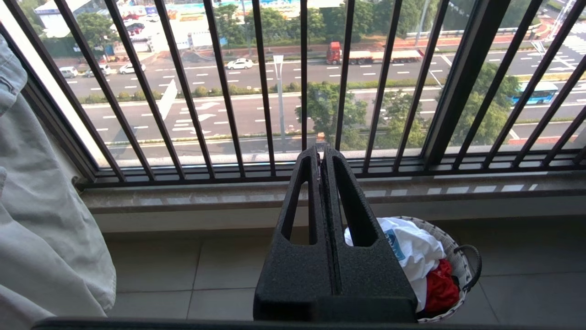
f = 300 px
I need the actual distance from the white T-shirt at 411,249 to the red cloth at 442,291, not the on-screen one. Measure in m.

0.15

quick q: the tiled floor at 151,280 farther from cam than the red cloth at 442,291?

yep

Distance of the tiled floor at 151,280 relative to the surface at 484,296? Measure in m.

1.44

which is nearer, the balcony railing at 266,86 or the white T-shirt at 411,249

white T-shirt

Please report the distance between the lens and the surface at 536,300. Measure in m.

1.21

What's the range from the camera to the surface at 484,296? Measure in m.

1.22

